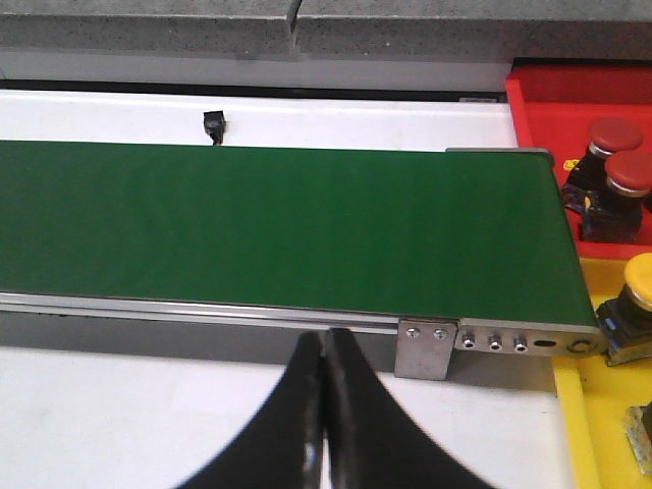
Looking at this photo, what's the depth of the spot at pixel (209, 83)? 57.6 centimeters
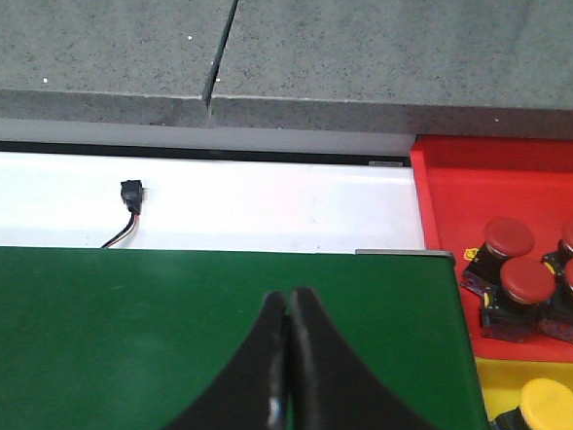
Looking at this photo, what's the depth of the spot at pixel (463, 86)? 47.5 centimeters
